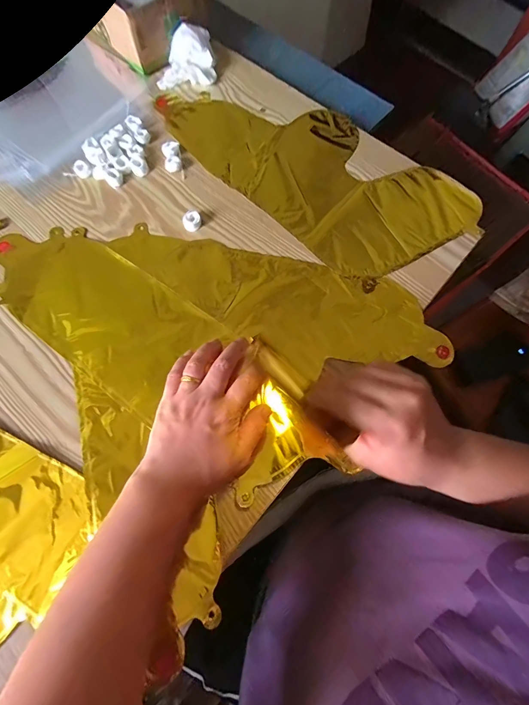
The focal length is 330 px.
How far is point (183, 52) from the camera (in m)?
0.439
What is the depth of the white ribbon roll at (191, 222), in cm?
38.5
